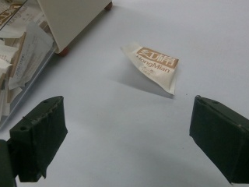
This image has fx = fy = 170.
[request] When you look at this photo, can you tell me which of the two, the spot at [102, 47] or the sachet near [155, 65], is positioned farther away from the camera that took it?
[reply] The spot at [102, 47].
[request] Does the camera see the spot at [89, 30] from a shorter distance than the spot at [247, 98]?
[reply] No.
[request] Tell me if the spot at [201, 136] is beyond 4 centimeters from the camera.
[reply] Yes.
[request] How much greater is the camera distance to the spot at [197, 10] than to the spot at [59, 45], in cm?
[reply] 6.9 centimeters.
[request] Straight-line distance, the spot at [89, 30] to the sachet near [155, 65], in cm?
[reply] 12.3 centimeters.
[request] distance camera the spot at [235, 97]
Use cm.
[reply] 16.1 centimeters.
